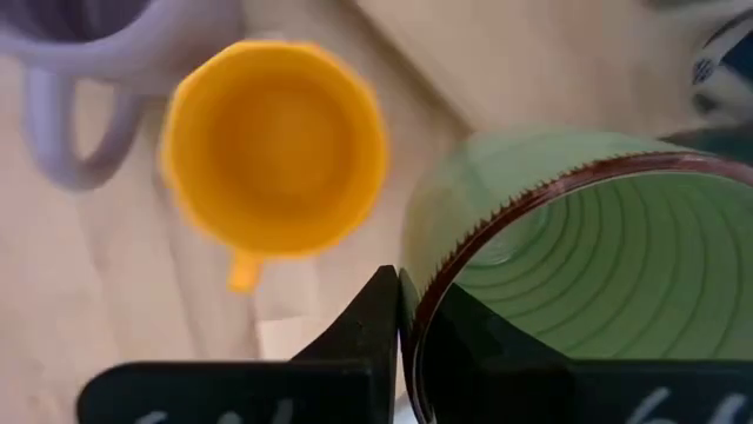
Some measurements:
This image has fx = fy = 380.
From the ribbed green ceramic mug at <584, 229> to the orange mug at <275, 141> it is 17.6 cm.
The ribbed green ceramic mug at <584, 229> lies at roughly 13.6 cm from the camera.
